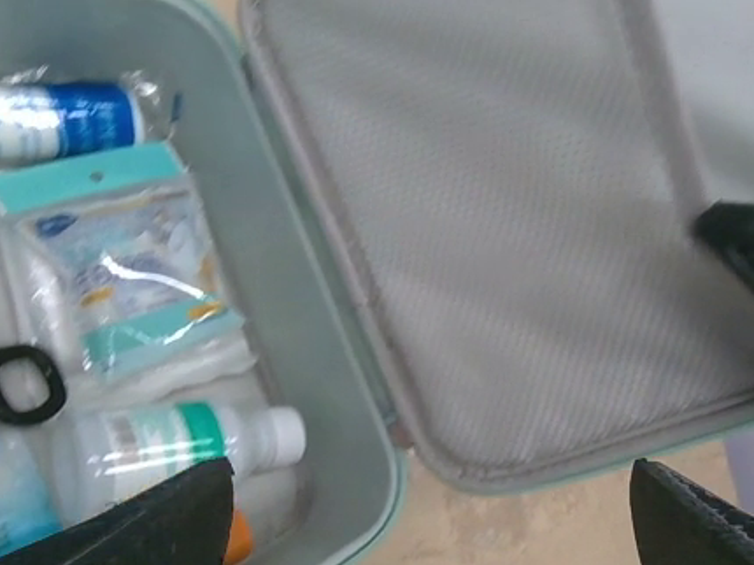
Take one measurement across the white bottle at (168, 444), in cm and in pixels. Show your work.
Actual size: about 10.0 cm
Edges: (55, 474), (294, 412)
Apparent size = sqrt((294 - 55)^2 + (474 - 412)^2) = 247 px
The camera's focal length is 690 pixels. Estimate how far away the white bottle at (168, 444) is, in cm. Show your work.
Depth = focal length * actual size / apparent size = 690 * 10.0 / 247 = 27.9 cm
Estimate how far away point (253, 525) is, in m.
0.326
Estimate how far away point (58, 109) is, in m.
0.280
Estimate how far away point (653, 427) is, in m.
0.281
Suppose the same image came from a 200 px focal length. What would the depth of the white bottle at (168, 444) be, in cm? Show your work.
Depth = focal length * actual size / apparent size = 200 * 10.0 / 247 = 8.1 cm
